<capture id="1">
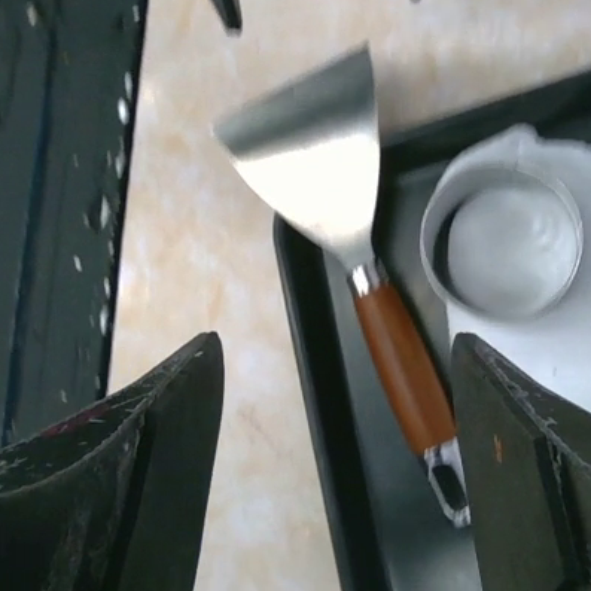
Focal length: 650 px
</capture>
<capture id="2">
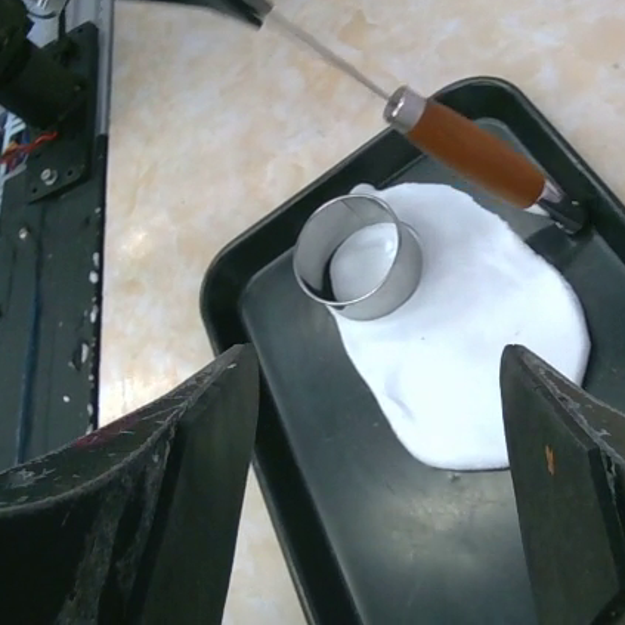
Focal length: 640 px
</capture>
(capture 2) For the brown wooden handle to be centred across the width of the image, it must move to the left.
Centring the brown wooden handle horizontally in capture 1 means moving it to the left.
